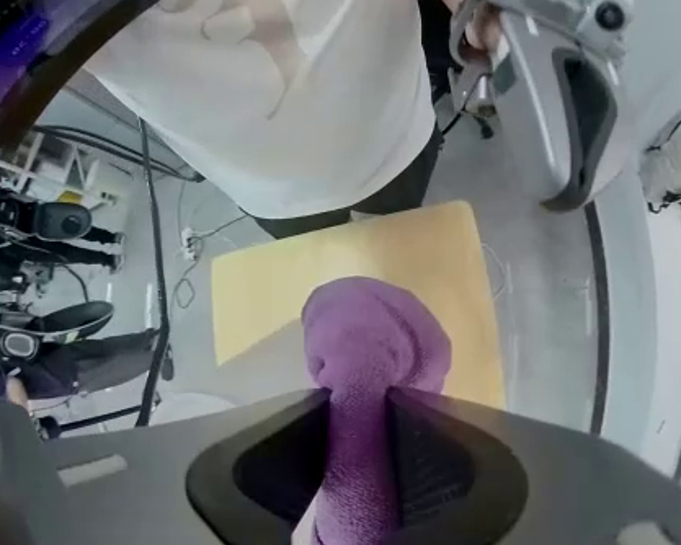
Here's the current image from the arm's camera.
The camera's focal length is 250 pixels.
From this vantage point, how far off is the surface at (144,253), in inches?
63.5 in
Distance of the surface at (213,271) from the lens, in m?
0.599 m
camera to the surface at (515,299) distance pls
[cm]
98.9 cm
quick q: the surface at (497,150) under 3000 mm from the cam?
Yes
